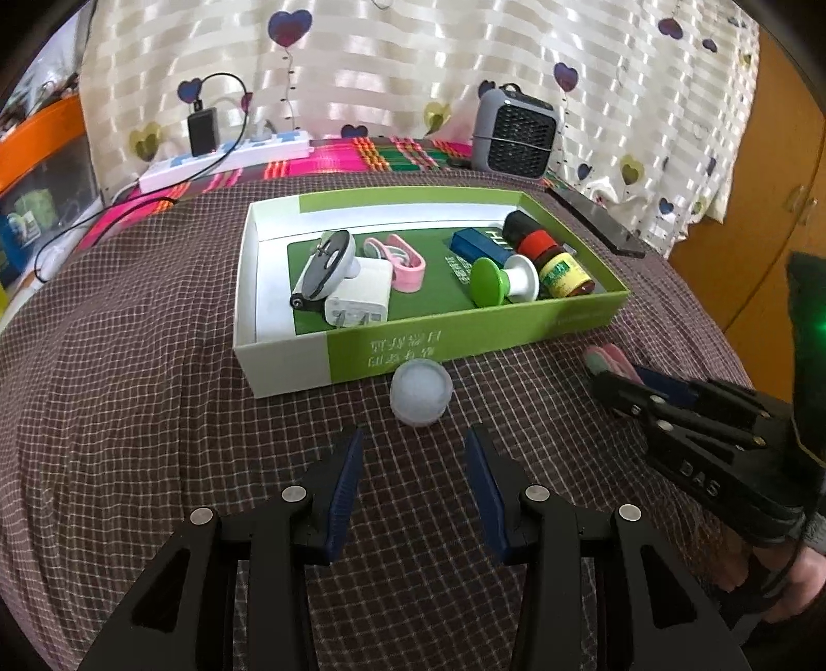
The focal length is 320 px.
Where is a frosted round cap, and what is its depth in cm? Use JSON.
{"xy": [421, 393], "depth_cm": 13.6}
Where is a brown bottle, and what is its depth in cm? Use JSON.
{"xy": [563, 271], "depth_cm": 18.7}
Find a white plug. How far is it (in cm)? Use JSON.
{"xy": [359, 300], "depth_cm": 15.6}
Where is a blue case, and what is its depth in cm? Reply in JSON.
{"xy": [483, 248], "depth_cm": 21.3}
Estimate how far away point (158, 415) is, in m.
0.120
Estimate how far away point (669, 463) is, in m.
0.090
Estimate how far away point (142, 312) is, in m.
0.157
